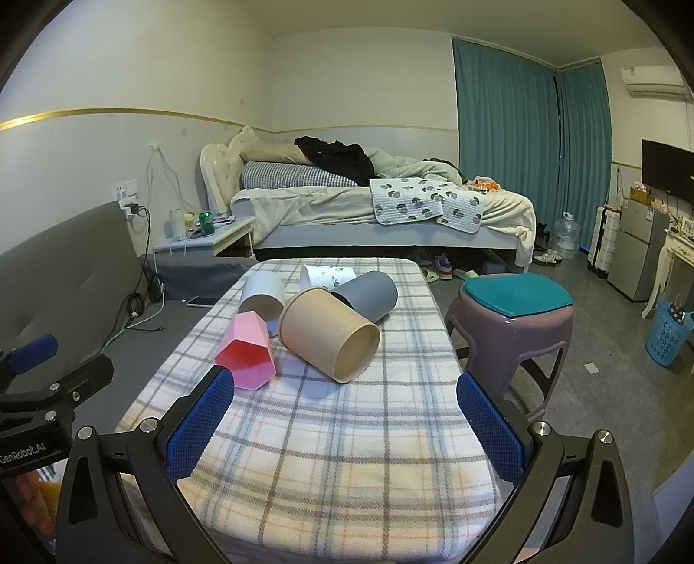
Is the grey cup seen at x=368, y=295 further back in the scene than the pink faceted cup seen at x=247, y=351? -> yes
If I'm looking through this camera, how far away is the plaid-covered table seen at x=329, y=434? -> 22.7 centimeters
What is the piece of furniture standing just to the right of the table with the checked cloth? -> A stool stands just to the right of the cloth-covered table.
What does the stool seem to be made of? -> Moulded plastic
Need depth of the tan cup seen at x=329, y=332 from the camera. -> 26.8 centimeters
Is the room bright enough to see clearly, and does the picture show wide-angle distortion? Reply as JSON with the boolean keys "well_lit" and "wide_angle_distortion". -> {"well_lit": true, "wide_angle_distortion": true}
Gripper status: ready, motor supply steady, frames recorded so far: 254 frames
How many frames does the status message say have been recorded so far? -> The status message says 254 frames have been recorded so far.
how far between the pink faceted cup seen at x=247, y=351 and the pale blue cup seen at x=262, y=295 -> 9.1 centimeters
